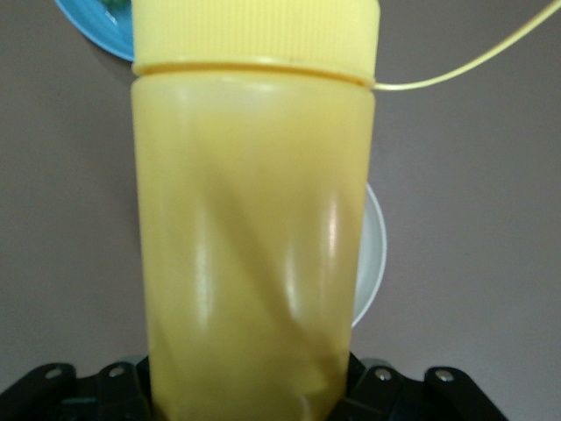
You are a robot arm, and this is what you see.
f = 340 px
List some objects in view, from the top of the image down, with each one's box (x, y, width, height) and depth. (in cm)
1. blue plate: [55, 0, 79, 61]; 27.3 cm
2. white bowl: [352, 185, 35, 142]; 29.6 cm

